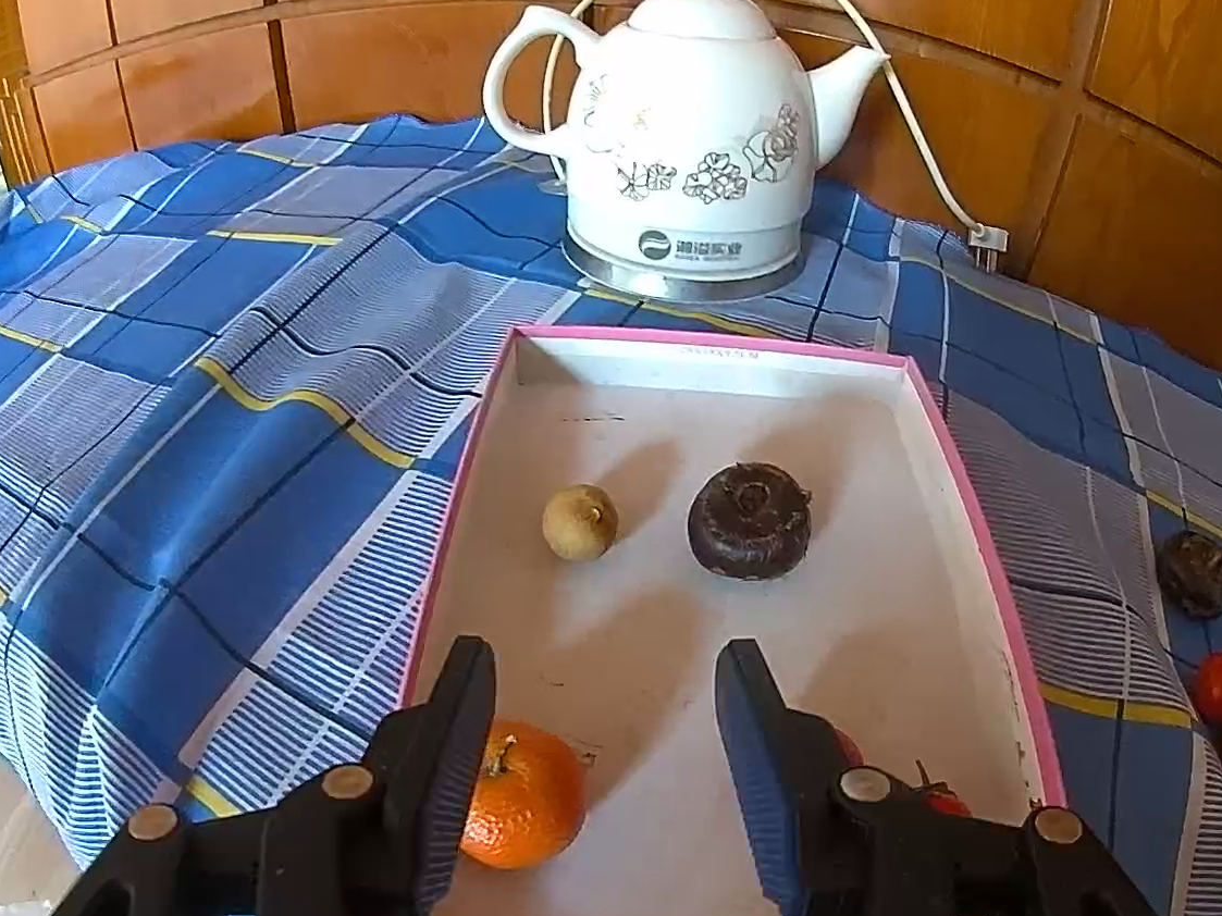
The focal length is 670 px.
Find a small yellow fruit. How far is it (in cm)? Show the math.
Position in the image: (580, 524)
Opposite edges: (562, 489), (596, 557)
Span in pixels = sqrt((596 - 562)**2 + (557 - 489)**2) = 76 px
Actual span ~ 2.6 cm
Distance = focal length * actual span / span in pixels = 670 * 2.6 / 76 = 22.9 cm
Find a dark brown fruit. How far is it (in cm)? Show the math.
Position in the image: (749, 524)
Opposite edges: (688, 521), (810, 521)
Span in pixels = 810 - 688 = 122 px
Actual span ~ 4.2 cm
Distance = focal length * actual span / span in pixels = 670 * 4.2 / 122 = 23.1 cm
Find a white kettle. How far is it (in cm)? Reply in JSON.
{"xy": [694, 136], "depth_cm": 30.6}
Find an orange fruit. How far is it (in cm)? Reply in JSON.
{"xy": [526, 814], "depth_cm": 14.5}
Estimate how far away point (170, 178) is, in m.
0.533
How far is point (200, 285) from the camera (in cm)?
39.4
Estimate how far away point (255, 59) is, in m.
0.585
